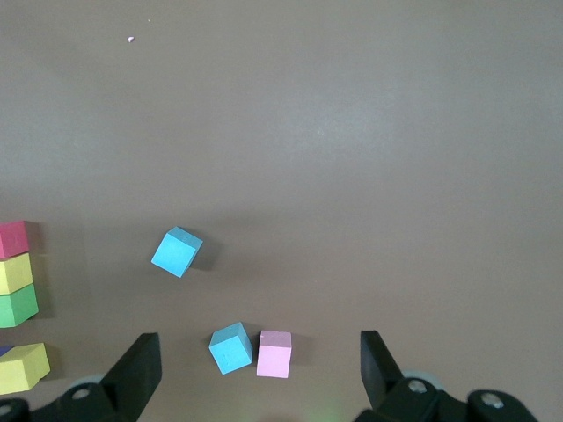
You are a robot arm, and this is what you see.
What depth does the camera see the surface at [362, 164] at? Answer in cm. Write numbers in words. sixty-three centimetres
What depth does the camera see the surface at [394, 145] at? Answer in cm. Write numbers in words. sixty-three centimetres
What depth does the camera see the surface at [180, 199] at? Answer in cm. Write numbers in words. sixty-four centimetres
What depth does the camera see the surface at [242, 339] at? Answer in cm. Write numbers in words. sixty-three centimetres
What depth does the camera see the surface at [508, 270] at? Answer in cm. Write numbers in words. sixty-six centimetres
What depth does the camera see the surface at [91, 99] at? Answer in cm. Write numbers in words. sixty-one centimetres
Guess how far the surface at [302, 255] is from the lens. Answer in cm. Write numbers in words. sixty-five centimetres
Measure the surface at [394, 145] to the surface at [180, 199], straight line. Answer in cm. Write numbers in words. forty-one centimetres
